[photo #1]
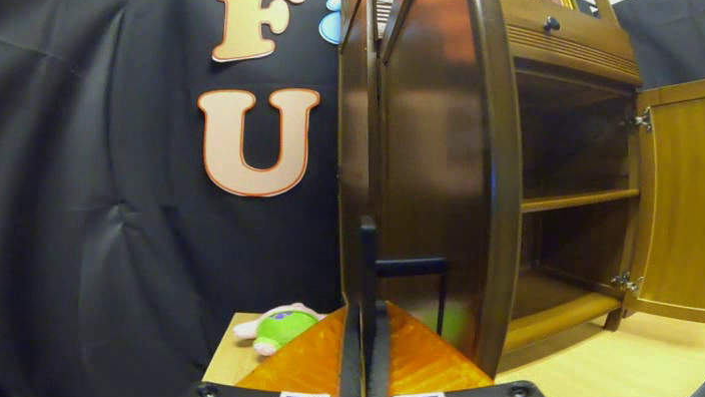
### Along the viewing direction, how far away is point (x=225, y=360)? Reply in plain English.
Roughly 0.537 metres from the viewpoint.

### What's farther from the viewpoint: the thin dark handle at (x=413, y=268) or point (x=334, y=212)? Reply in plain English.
Point (x=334, y=212) is deeper.

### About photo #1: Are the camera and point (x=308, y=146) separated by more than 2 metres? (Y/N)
N

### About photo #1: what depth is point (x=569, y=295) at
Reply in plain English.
Depth: 0.610 metres.

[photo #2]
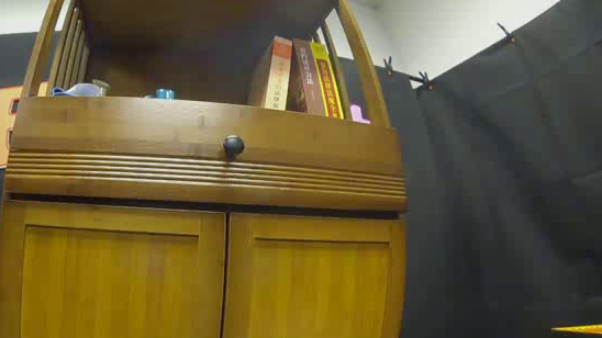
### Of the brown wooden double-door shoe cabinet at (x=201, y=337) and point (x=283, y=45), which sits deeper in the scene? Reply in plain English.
It's point (x=283, y=45).

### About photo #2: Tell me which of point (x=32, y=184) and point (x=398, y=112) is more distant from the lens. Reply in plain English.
The farther one is point (x=398, y=112).

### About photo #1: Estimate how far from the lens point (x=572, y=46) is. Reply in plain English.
About 0.394 metres.

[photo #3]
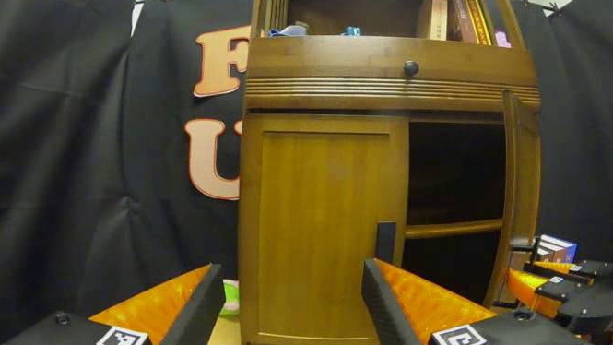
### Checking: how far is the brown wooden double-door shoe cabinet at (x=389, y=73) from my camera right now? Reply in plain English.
Depth: 0.472 metres.

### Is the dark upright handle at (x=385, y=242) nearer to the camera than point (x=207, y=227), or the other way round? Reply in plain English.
The dark upright handle at (x=385, y=242) sits closer.

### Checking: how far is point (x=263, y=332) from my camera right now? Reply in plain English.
Depth: 0.530 metres.

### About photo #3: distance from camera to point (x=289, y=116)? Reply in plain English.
About 0.486 metres from the camera.

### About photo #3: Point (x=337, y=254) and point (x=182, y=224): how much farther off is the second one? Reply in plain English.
Point (x=182, y=224) sits 0.615 metres further back.

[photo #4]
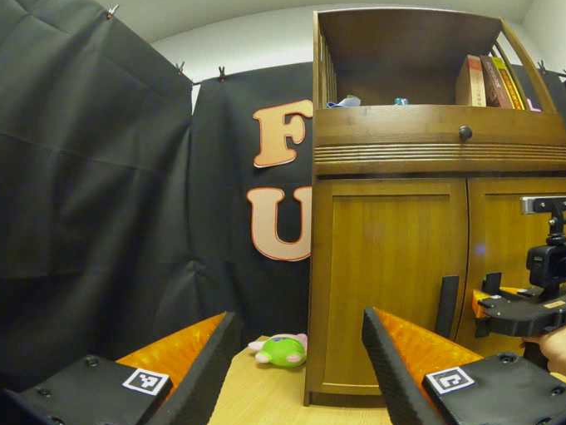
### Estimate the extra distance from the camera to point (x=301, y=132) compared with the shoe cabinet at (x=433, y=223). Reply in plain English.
Close to 0.652 metres.

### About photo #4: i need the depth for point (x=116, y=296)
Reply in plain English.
Somewhere near 0.708 metres.

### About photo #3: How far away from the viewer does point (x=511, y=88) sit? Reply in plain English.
Approximately 0.447 metres.

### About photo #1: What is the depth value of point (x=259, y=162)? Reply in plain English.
Looks like 0.873 metres.

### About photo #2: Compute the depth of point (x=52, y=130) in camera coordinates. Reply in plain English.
I'd say 0.361 metres.

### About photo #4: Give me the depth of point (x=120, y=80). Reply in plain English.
The depth is 0.723 metres.

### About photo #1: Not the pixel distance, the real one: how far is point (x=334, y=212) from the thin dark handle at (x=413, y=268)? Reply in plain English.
About 0.795 metres apart.

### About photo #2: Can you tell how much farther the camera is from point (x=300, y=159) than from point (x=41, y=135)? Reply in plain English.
0.141 metres behind.

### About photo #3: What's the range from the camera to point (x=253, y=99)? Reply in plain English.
Around 0.488 metres.

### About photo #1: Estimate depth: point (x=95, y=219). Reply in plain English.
0.604 metres, roughly.

